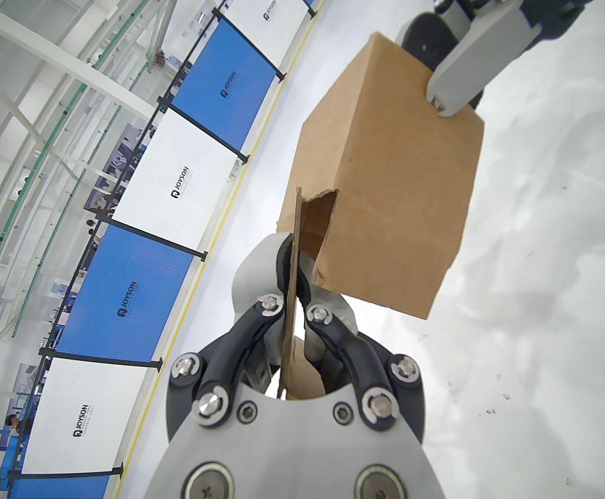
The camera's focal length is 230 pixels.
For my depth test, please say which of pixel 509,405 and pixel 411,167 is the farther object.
Pixel 509,405.
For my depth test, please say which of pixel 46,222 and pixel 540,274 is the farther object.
Pixel 46,222.
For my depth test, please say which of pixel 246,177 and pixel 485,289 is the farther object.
Pixel 246,177.
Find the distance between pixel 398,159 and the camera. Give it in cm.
11.4 cm.
